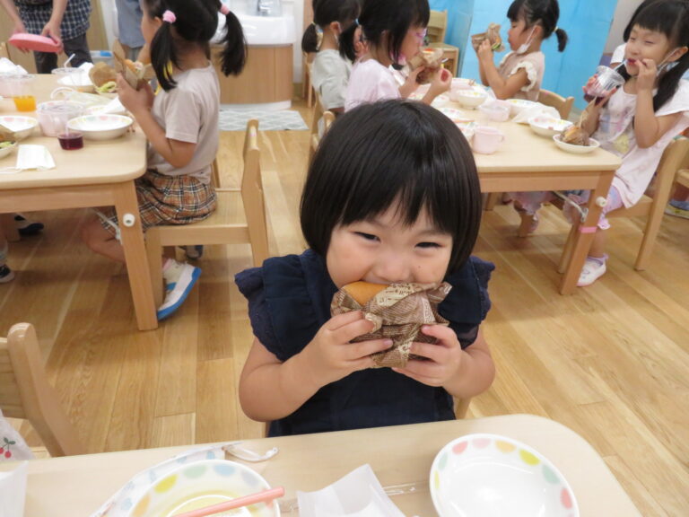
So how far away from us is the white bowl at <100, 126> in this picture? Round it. approx. 170 cm
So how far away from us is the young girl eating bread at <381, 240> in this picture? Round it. approx. 78 cm
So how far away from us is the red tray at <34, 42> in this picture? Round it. approx. 251 cm
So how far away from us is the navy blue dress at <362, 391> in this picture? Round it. approx. 95 cm
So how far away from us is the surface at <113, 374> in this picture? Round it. approx. 167 cm
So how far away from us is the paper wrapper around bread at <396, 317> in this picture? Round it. approx. 73 cm
